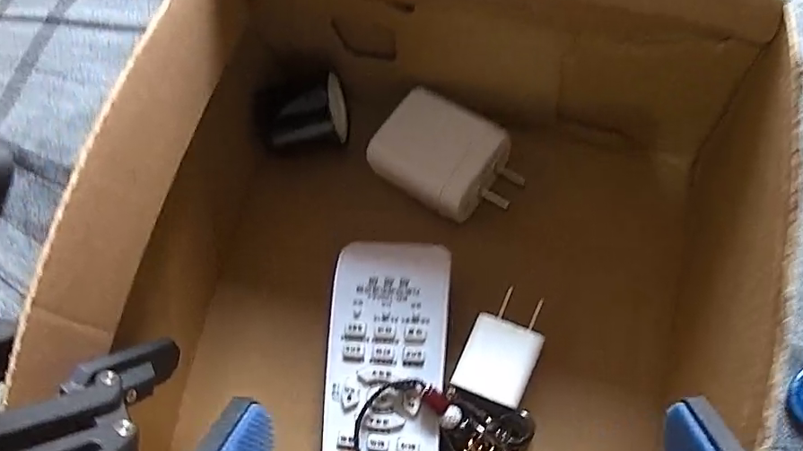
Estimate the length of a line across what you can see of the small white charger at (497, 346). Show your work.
Real size ≈ 2.6 cm
Opposite edges: (470, 335), (535, 363)
Apparent size = √((535 - 470)² + (363 - 335)²) = 71 px
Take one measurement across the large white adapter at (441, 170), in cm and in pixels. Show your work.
Real size ≈ 4.4 cm
Opposite edges: (422, 202), (476, 114)
Apparent size = √((476 - 422)² + (202 - 114)²) = 103 px
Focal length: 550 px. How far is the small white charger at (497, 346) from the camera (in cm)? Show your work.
Depth = focal length × real size / apparent size = 550 × 2.6 / 71 = 20.1 cm
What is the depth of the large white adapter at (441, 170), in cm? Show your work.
Depth = focal length × real size / apparent size = 550 × 4.4 / 103 = 23.5 cm
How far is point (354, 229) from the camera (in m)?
0.25
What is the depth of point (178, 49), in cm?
17.6
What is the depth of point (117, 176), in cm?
16.2
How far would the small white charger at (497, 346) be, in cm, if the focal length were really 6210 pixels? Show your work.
Depth = focal length × real size / apparent size = 6210 × 2.6 / 71 = 227.4 cm
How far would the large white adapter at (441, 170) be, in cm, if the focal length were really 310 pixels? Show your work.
Depth = focal length × real size / apparent size = 310 × 4.4 / 103 = 13.2 cm
